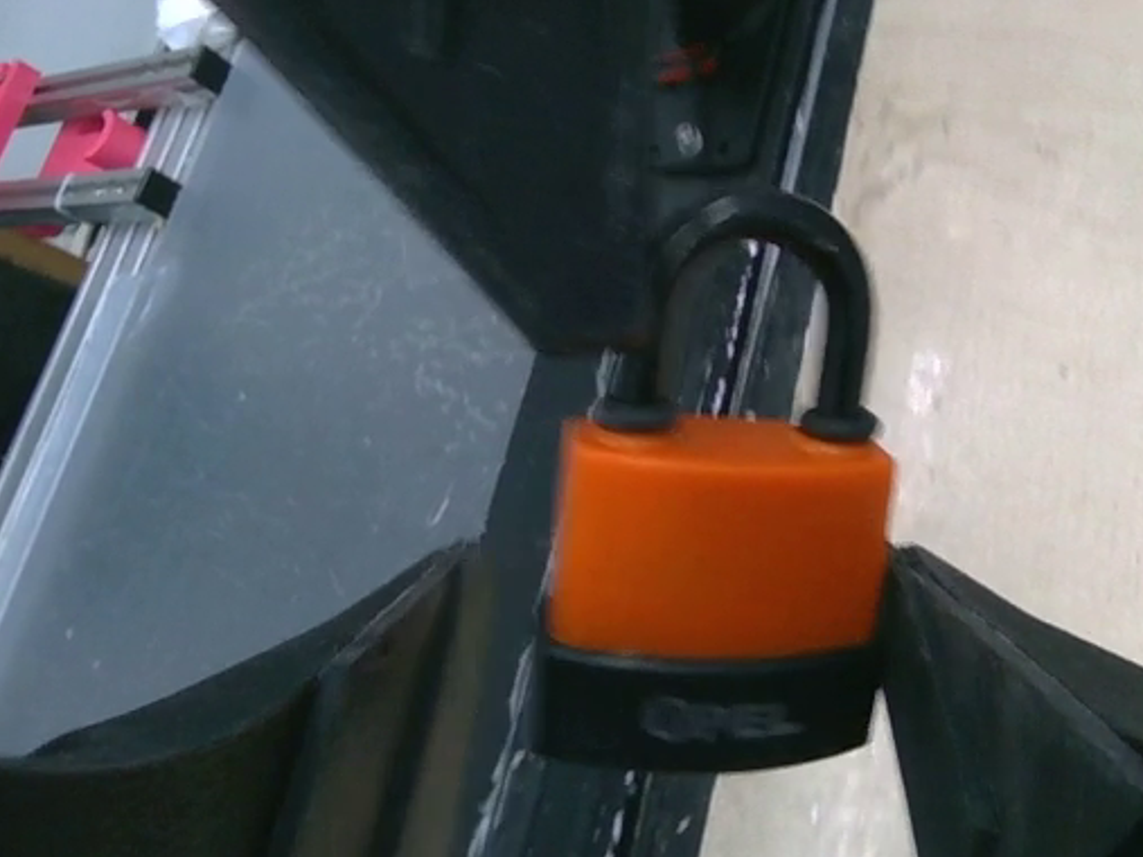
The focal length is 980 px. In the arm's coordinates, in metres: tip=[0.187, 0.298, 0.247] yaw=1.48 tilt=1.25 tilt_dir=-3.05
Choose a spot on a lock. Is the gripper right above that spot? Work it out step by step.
Lock: at (720, 564)
Where the gripper would land: (682, 538)
Offset right in the image ≈ 0.016 m
Offset up in the image ≈ -0.009 m
Image right, in the arm's axes = (cos(yaw), sin(yaw)) = (cos(1.48), sin(1.48)) = (0.091, 0.996)
Image up, in the arm's axes = (-sin(yaw), cos(yaw)) = (-0.996, 0.091)
Move = offset right * image right + offset up * image up = 0.016 * (0.091, 0.996) + (-0.009) * (-0.996, 0.091) = (0.010, 0.015) m
Target = tip + move = (0.187, 0.298) + (0.010, 0.015) = (0.197, 0.313) m
Distance to move = sqrt(0.010^2 + 0.015^2) = 0.018 m
Lined up (within 0.02 m)? 0.018 < 0.02, so yes
